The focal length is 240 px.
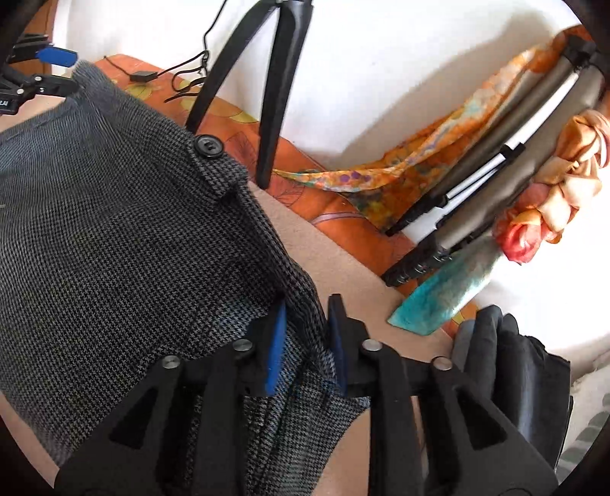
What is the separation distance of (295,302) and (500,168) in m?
0.140

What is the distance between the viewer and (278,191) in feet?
0.660

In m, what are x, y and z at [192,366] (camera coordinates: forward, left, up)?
(0.067, 0.039, -0.043)

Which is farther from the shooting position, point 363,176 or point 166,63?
point 166,63

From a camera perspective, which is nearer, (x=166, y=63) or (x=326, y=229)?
(x=326, y=229)

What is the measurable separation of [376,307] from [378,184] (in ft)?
0.325

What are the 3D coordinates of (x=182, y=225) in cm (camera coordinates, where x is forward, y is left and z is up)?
(12.0, 7.0, 0.9)

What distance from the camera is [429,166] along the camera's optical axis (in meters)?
0.152

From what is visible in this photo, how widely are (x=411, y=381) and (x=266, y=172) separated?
180 millimetres

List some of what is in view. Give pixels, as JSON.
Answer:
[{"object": "pants", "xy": [114, 247]}]

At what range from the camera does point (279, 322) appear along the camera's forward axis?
95 millimetres

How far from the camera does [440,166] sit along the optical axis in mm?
147

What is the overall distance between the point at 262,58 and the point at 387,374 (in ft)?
0.900

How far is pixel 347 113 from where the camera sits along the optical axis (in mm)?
191

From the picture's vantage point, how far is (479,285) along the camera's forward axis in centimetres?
12.6

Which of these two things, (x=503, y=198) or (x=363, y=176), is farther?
(x=363, y=176)

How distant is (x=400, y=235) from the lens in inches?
9.40

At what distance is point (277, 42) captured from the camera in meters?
0.104
